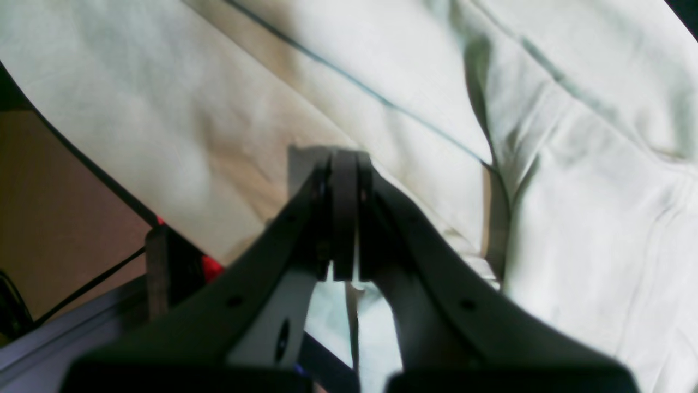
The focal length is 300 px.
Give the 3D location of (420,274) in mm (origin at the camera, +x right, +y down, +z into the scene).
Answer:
(15, 17, 66)

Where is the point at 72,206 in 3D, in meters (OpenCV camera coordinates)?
(-1.001, 0.033, 1.064)

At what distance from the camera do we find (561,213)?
123 mm

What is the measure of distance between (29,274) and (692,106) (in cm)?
180.6

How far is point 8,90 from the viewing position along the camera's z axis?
0.171 m

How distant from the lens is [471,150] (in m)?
0.126

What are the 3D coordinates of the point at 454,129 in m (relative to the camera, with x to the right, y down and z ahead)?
(0.044, -0.028, 0.125)

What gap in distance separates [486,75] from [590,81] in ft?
0.125

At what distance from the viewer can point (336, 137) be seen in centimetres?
13.7

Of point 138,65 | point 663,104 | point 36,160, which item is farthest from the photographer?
point 36,160

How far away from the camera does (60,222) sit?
1089 mm

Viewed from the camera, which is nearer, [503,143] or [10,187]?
[503,143]

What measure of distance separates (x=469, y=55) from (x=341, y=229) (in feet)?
0.287

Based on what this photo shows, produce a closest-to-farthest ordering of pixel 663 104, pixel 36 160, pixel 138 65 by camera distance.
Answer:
pixel 663 104 < pixel 138 65 < pixel 36 160

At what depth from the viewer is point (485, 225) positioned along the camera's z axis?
0.132 metres

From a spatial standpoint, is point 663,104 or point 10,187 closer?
point 663,104

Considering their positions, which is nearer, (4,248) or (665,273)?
(665,273)

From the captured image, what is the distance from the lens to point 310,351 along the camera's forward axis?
0.532ft

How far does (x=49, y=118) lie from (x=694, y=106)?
30.4 cm

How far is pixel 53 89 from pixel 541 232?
0.260 m

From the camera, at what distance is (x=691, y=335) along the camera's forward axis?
0.413ft

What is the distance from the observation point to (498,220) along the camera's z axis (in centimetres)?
13.1

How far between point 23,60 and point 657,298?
1.112ft
